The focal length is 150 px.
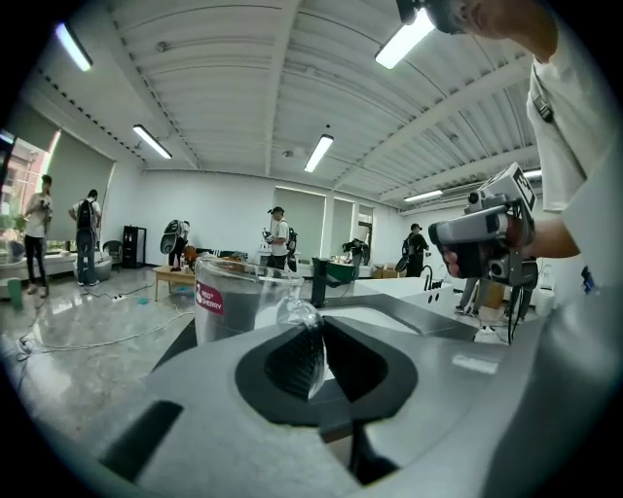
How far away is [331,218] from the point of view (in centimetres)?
453.7

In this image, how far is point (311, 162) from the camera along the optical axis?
8.750 feet

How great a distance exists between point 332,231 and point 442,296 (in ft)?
11.206

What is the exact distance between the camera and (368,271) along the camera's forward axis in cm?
485.4

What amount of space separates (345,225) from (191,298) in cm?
438.0

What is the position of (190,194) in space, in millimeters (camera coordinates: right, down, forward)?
(-3311, -1396, 3117)

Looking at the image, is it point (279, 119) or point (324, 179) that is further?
point (324, 179)

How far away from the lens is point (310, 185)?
425.2 centimetres

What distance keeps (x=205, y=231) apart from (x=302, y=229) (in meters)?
2.644

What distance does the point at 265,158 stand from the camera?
2787 millimetres

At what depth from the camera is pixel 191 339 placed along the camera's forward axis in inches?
9.29

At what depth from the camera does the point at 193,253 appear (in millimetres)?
2946

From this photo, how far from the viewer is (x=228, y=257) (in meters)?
3.227

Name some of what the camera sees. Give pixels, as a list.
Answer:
- glass mug (229, 302)

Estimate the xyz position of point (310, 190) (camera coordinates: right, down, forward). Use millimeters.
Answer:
(-134, -1692, 4262)

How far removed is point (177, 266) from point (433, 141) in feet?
15.387

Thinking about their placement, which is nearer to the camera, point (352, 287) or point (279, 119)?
point (279, 119)

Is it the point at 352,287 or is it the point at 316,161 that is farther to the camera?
the point at 352,287
